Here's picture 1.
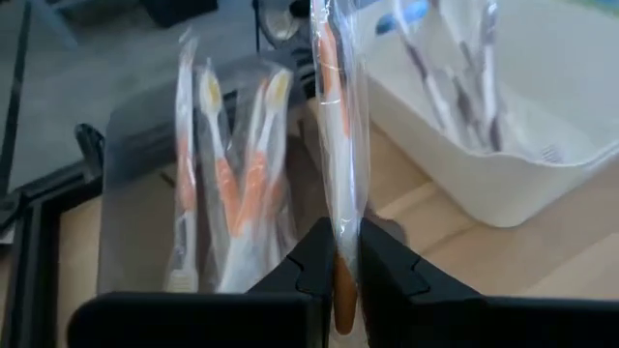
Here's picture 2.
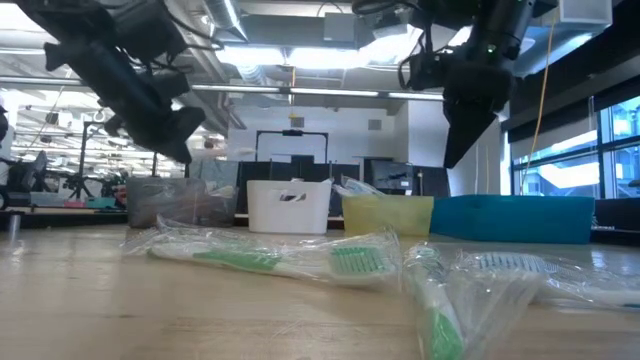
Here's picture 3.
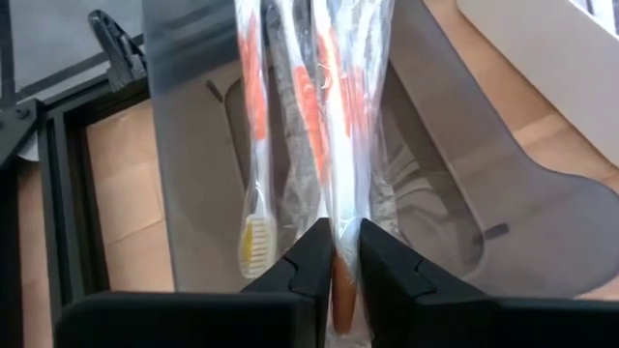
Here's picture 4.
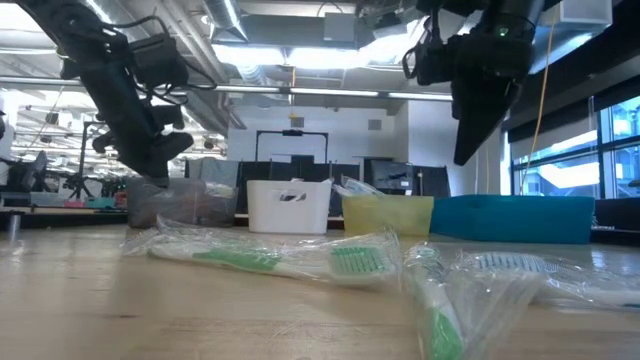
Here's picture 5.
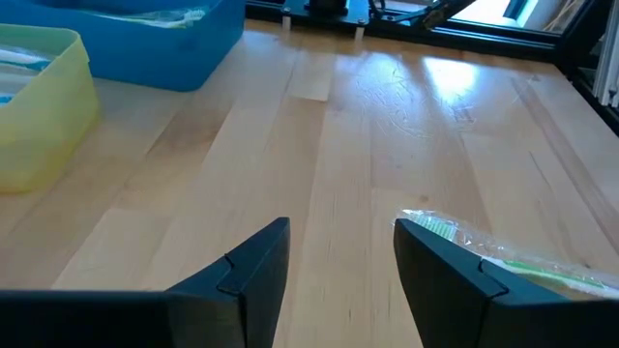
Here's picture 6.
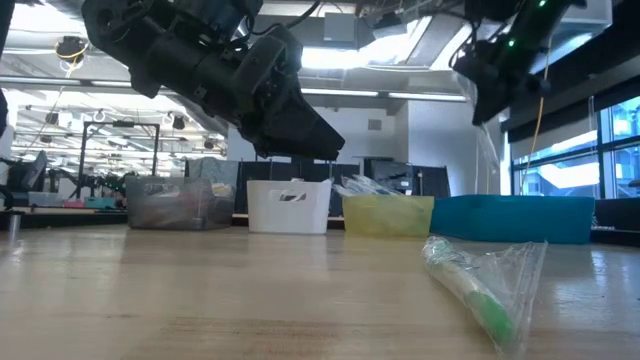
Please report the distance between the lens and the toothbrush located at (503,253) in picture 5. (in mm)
225 mm
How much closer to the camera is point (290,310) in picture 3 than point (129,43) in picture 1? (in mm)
2195 mm
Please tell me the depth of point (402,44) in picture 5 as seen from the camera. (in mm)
464 mm
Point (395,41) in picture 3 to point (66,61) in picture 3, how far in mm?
1815 mm
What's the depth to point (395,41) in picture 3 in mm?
227 mm
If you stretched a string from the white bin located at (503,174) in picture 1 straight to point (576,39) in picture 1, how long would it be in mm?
142 mm
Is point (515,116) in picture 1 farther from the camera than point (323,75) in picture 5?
no
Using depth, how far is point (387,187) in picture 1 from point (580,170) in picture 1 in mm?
122 mm
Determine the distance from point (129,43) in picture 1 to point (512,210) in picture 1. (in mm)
2681 mm
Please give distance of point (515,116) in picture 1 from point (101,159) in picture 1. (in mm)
364 mm
